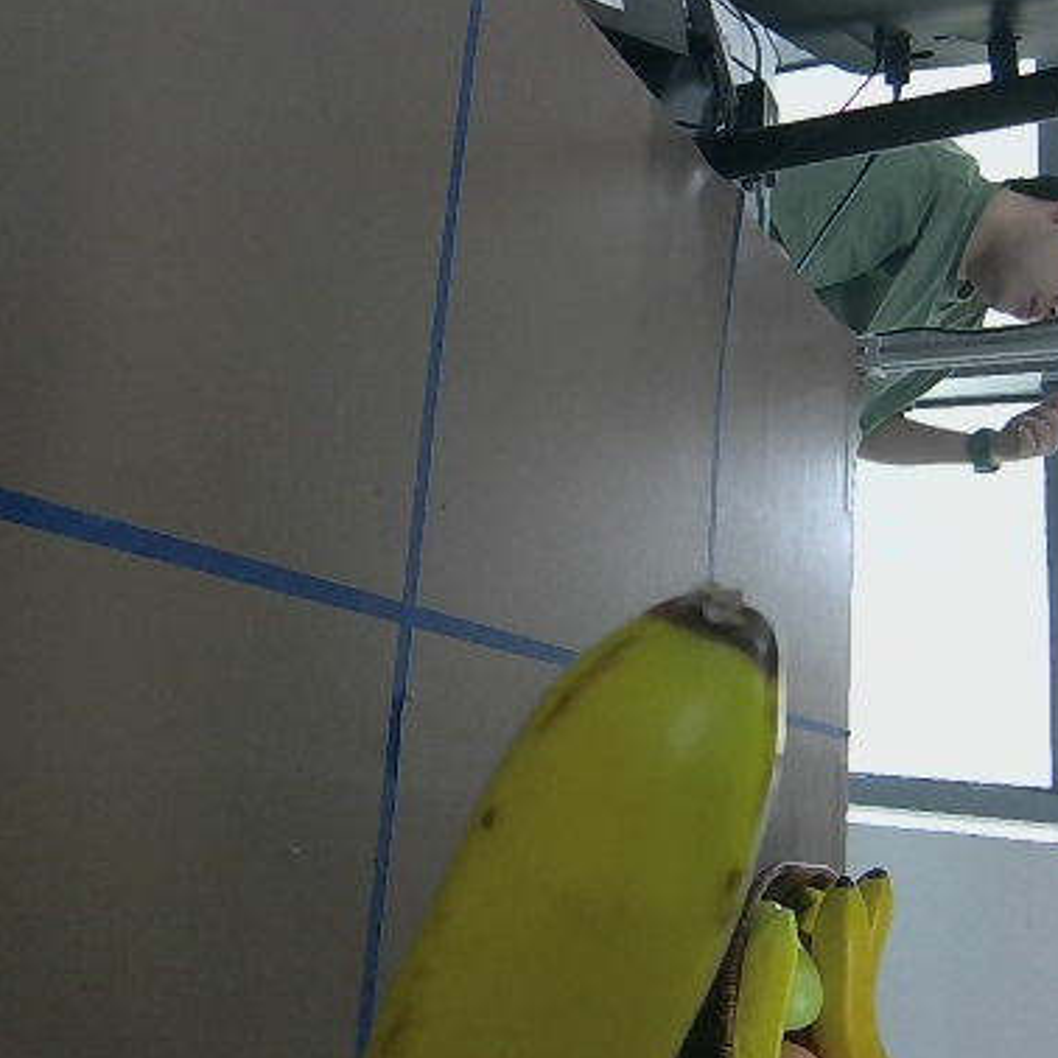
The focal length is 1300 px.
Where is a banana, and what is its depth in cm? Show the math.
Location: (549, 983)
Endpoints: (473, 817), (728, 932)
Apparent span = √((728 − 473)² + (932 − 817)²) = 280 px
True span ≈ 3.4 cm
Depth = focal length × true span ÷ apparent span = 1300 × 3.4 ÷ 280 = 15.8 cm
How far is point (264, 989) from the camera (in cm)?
51.9
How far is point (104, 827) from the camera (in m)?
0.450
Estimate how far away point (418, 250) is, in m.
0.638
